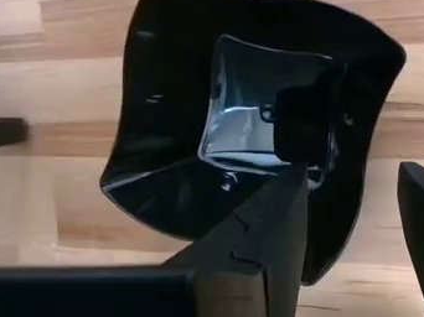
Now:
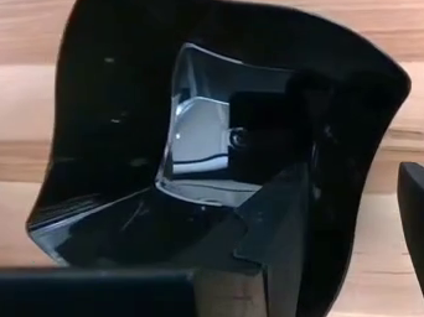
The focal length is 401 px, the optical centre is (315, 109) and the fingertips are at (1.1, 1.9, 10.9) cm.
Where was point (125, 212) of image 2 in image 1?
[176, 176]
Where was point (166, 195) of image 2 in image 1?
[206, 163]
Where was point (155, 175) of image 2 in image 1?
[197, 147]
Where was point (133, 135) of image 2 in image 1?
[184, 113]
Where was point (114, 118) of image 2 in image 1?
[152, 99]
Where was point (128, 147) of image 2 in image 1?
[181, 122]
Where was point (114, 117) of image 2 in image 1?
[151, 98]
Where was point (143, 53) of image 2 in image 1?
[187, 44]
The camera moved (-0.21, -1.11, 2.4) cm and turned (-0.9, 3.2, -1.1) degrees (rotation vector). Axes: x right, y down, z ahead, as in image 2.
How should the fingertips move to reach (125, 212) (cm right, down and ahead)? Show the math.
In image 1: (176, 176)
Lens distortion: small
Without the rotation = (176, 176) rotated by (0.9, -3.2, 1.1) degrees = (150, 168)
Shift in y = 168 - 212 = -44 px
Pixels from centre = 168 - 109 = 59 px
Depth = (focal length * move down - pixels from centre * move ahead) / shift = (401 * (-1.11) - 59 * 2.4) / (-44) = (-445.11 - 141.6) / (-44) = -586.71 / (-44) = 13.3 cm
Right of the camera = (x - centre x) * depth / focal length = (125 - 315) * 13.3 / 401 = -6.3 cm
Down from the camera = (y - centre y) * depth / focal length = (212 - 109) * 13.3 / 401 = 3.4 cm
Offset = (right, down, depth) - fingertips = (-6.3, 3.4, 13.3) - (1.1, 1.9, 10.9) = (-7.4, 1.5, 2.4) cm
Between the fingers? no
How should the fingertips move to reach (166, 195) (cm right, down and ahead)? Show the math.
In image 1: (206, 163)
Lens distortion: small
Without the rotation = (206, 163) rotated by (0.9, -3.2, 1.1) degrees = (181, 155)
Shift in y = 155 - 195 = -40 px
Pixels from centre = 155 - 109 = 46 px
Depth = (focal length * move down - pixels from centre * move ahead) / shift = (401 * (-1.11) - 46 * 2.4) / (-40) = (-445.11 - 110.4) / (-40) = -555.51 / (-40) = 13.9 cm
Right of the camera = (x - centre x) * depth / focal length = (166 - 315) * 13.9 / 401 = -5.2 cm
Down from the camera = (y - centre y) * depth / focal length = (195 - 109) * 13.9 / 401 = 3.0 cm
Offset = (right, down, depth) - fingertips = (-5.2, 3.0, 13.9) - (1.1, 1.9, 10.9) = (-6.3, 1.1, 3.0) cm
Between the fingers? no
